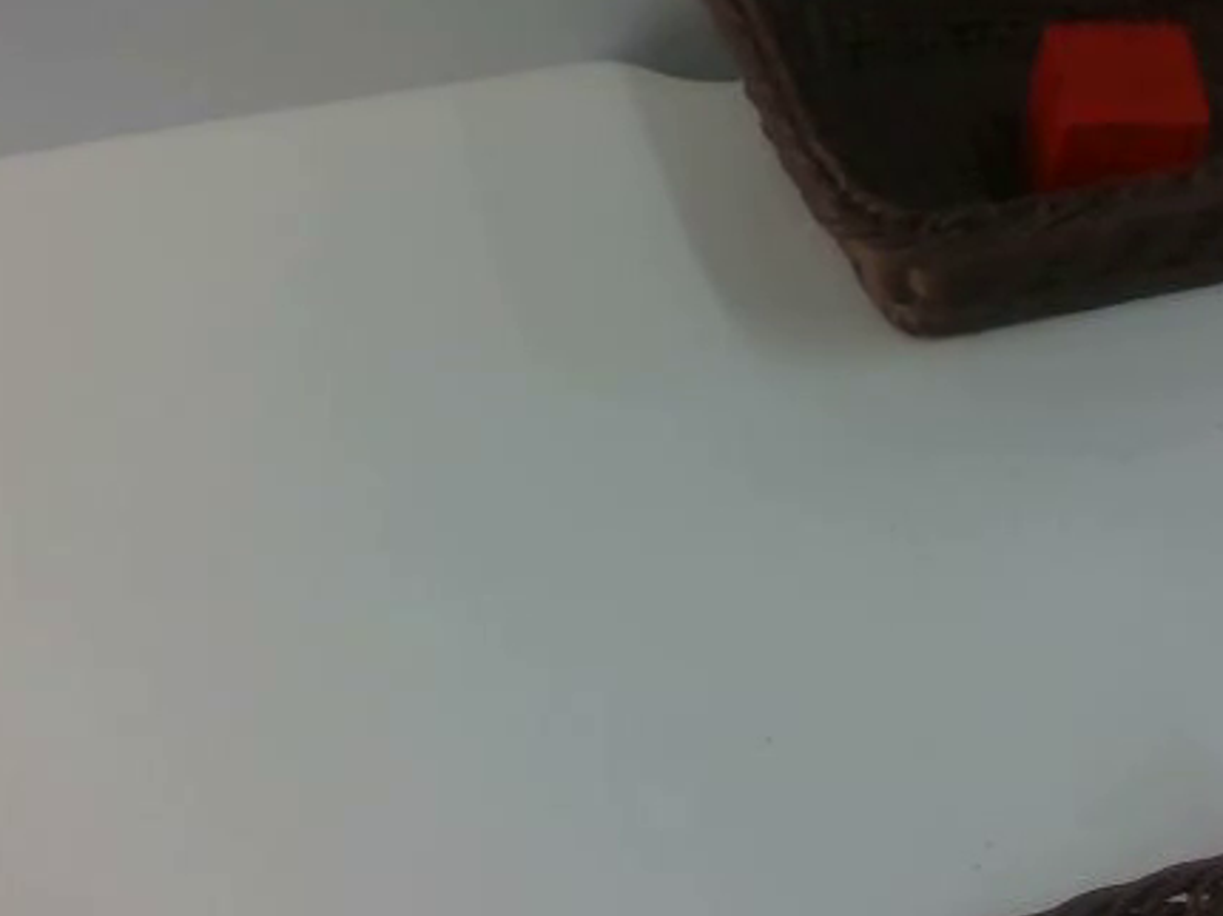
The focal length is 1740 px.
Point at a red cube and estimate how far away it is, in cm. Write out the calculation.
Location: (1116, 86)
Edge pixels: (1028, 106), (1207, 106)
Size in pixels = 1207 - 1028 = 179 px
Real size ~ 6.0 cm
Depth = focal length * real size / size in pixels = 1740 * 6.0 / 179 = 58.3 cm
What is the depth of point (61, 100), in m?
0.651
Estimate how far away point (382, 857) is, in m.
0.485
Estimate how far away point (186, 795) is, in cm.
49.7
